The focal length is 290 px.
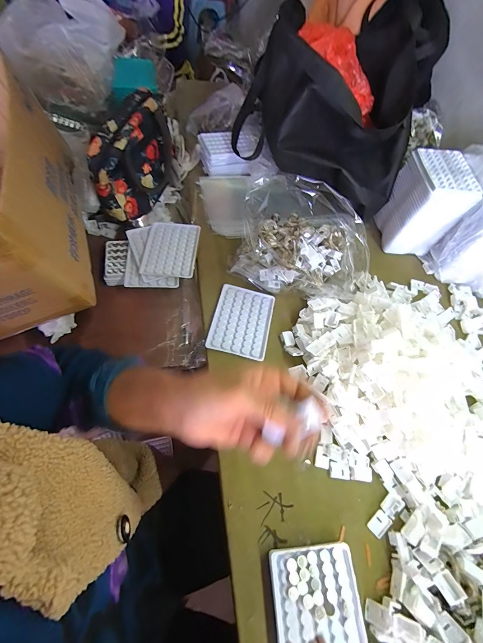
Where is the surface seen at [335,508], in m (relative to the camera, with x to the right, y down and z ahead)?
(0.121, 0.241, 0.379)

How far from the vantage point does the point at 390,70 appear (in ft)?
1.807

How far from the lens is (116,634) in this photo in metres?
0.268

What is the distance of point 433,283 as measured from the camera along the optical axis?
0.602 meters

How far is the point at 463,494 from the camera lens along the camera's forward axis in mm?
385

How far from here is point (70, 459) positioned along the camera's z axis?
0.246 metres

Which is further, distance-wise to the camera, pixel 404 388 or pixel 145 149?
pixel 145 149

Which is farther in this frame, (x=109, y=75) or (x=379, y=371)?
(x=109, y=75)

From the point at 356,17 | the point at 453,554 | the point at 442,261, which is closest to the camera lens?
the point at 453,554

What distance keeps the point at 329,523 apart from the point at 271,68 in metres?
0.774

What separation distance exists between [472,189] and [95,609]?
29.37 inches

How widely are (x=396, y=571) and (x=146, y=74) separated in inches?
41.02

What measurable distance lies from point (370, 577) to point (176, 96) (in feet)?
3.815

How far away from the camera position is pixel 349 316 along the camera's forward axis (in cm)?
48.7

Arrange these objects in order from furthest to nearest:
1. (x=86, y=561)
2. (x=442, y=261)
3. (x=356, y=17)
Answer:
(x=356, y=17) > (x=442, y=261) > (x=86, y=561)

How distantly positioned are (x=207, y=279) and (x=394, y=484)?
0.419 meters

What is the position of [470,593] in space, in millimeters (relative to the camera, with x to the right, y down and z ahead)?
(247, 294, 317)

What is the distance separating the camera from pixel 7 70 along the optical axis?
43.2 cm

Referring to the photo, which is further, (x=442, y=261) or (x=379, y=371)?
(x=442, y=261)

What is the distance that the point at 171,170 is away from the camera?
2.064 ft

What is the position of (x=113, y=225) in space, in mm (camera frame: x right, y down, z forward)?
(-259, -195, 596)

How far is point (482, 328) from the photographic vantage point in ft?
1.808

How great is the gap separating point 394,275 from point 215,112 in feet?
1.885
